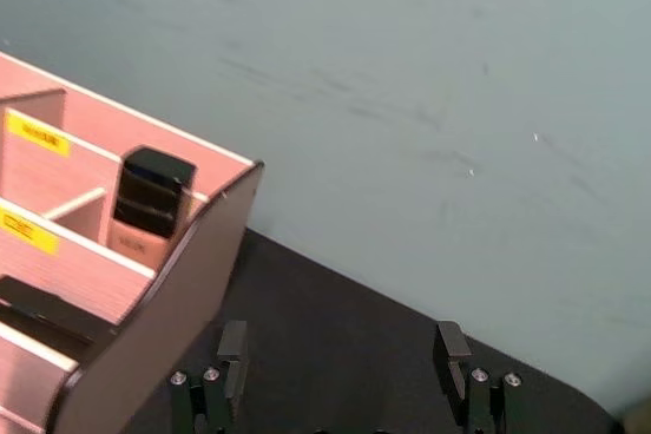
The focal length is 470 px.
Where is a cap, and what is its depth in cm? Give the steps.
Position in the image: (153, 177)
Edge pixels: (138, 226), (164, 153)
Apparent size = sqrt((164 - 138)^2 + (226 - 153)^2) = 77 px
Physical size ≈ 4.5 cm
Depth = focal length * physical size / apparent size = 470 * 4.5 / 77 = 27.5 cm
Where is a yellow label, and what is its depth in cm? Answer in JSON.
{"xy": [12, 223], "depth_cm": 25.3}
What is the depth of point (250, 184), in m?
0.319
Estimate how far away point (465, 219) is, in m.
0.449
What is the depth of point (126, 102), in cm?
53.1
